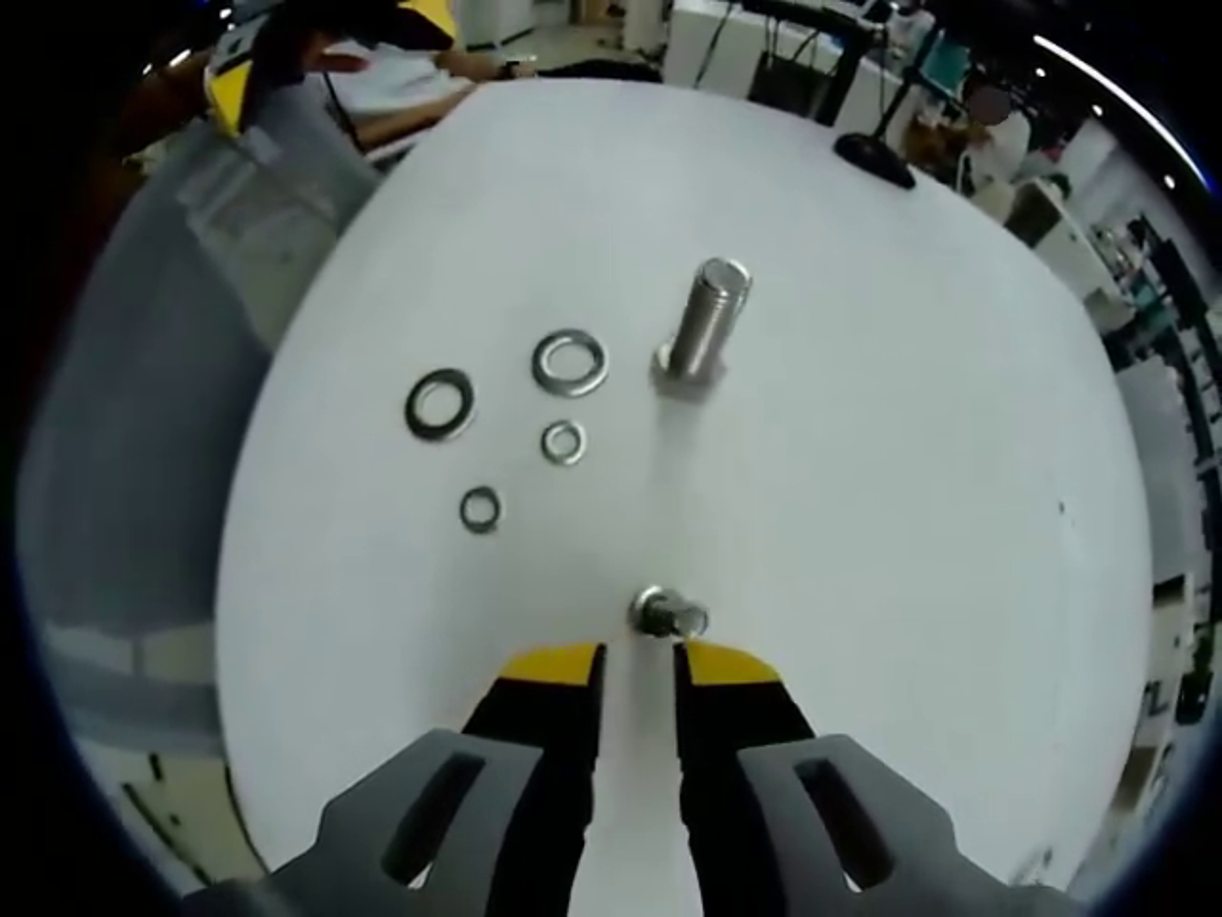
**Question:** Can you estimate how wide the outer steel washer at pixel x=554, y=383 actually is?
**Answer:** 0.035 m

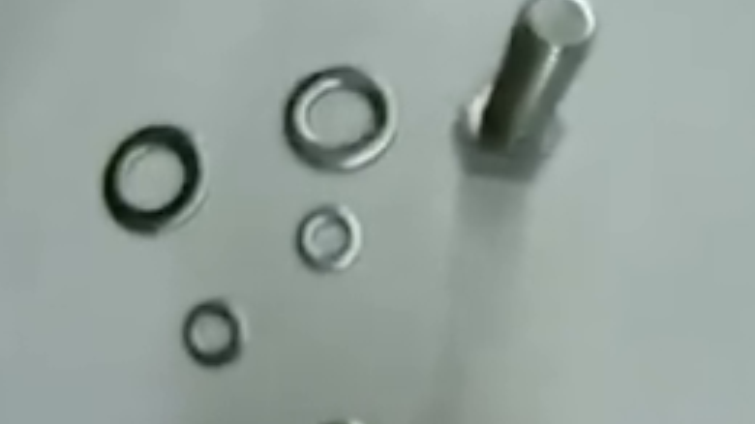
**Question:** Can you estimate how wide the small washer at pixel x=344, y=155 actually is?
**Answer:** 0.034 m

